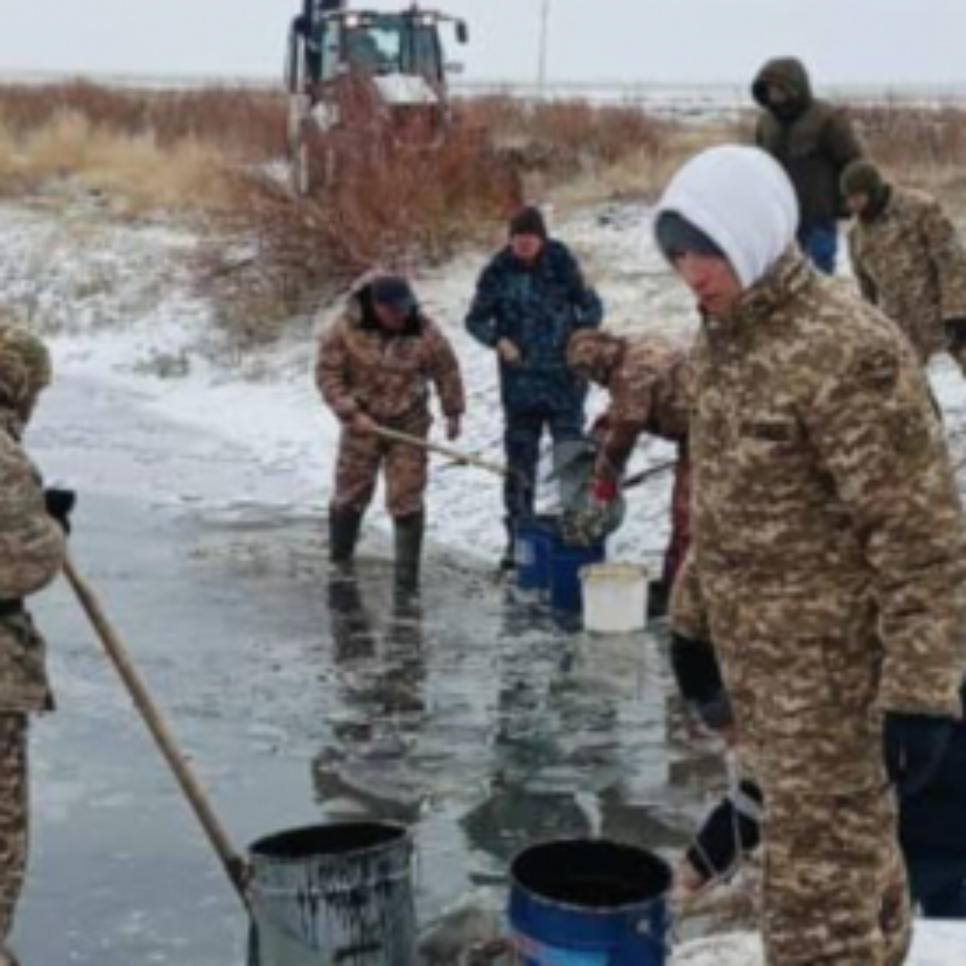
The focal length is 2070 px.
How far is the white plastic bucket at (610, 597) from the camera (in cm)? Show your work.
Edge pixels: (614, 561), (614, 633)
Physical span ≈ 32.6 cm
Apparent span = 633 - 561 = 72 px
Depth = focal length * physical span / apparent span = 2070 * 32.6 / 72 = 937.2 cm
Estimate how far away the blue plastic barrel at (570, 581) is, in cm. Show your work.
Edge pixels: (575, 544), (575, 614)
Physical span ≈ 33.0 cm
Apparent span = 614 - 544 = 70 px
Depth = focal length * physical span / apparent span = 2070 * 33.0 / 70 = 975.9 cm
